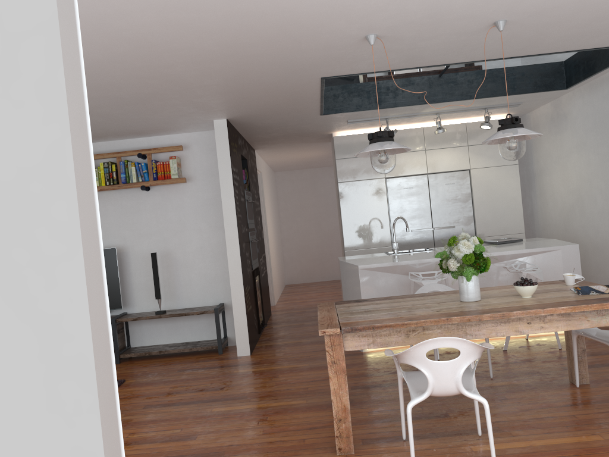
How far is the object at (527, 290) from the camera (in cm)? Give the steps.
Endpoints: (514, 287), (537, 286)
True size ≈ 14.8 cm
Size in pixels = √((537 - 514)² + (287 - 286)²) = 23 px
Focal length ≈ 530 px
Depth = focal length × true size / size in pixels = 530 × 14.8 / 23 = 341.0 cm
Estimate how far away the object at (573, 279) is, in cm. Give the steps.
Endpoints: (564, 280), (584, 277)
True size ≈ 13.7 cm
Size in pixels = √((584 - 564)² + (280 - 277)²) = 20 px
Depth = focal length × true size / size in pixels = 530 × 13.7 / 20 = 363.1 cm
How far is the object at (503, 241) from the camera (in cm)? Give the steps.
Endpoints: (483, 242), (522, 239)
True size ≈ 42.9 cm
Size in pixels = √((522 - 483)² + (242 - 239)²) = 39 px
Depth = focal length × true size / size in pixels = 530 × 42.9 / 39 = 583.0 cm
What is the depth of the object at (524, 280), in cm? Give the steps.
Endpoints: (513, 283), (538, 283)
True size ≈ 15.5 cm
Size in pixels = 538 - 513 = 25 px
Depth = focal length × true size / size in pixels = 530 × 15.5 / 25 = 328.6 cm
